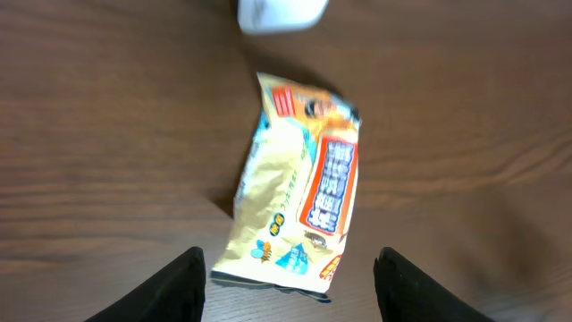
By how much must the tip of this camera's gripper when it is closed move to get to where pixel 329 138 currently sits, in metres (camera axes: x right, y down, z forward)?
(0.038, -0.055, 0.167)

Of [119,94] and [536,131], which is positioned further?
[536,131]

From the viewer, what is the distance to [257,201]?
0.26m

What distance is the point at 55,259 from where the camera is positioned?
0.799ft

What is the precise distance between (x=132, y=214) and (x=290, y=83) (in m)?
0.20

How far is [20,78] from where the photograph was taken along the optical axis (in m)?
0.24

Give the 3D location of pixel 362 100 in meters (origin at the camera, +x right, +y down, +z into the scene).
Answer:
(0.086, -0.071, 0.337)

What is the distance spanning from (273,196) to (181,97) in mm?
132

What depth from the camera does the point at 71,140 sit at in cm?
25.2

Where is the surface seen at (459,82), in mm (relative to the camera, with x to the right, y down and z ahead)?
(226, -104, 380)

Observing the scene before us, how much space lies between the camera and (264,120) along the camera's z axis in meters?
0.29

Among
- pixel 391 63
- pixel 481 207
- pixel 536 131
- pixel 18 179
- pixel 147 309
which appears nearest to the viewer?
pixel 147 309

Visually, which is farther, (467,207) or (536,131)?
(536,131)

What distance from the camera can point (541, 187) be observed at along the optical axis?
0.41 meters

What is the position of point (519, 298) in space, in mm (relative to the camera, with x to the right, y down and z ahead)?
(312, 184, 387)

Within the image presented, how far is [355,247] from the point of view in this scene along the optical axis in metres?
0.32

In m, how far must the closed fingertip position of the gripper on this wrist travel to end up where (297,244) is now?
0.16

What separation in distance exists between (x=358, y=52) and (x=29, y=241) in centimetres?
37.0

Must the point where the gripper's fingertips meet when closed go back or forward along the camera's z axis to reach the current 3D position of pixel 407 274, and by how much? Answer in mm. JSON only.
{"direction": "back", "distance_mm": 21}

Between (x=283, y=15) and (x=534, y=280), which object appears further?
(x=534, y=280)

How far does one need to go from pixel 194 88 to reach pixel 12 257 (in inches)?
8.11

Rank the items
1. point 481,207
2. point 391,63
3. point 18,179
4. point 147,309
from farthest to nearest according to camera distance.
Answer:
1. point 481,207
2. point 391,63
3. point 18,179
4. point 147,309

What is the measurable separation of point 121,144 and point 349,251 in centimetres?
25.4

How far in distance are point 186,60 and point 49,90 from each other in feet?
0.39

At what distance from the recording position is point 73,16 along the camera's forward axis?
0.26 m

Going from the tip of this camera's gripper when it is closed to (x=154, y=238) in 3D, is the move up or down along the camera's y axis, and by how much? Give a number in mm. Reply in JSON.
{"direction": "down", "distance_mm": 37}

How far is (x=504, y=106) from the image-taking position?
0.40 metres
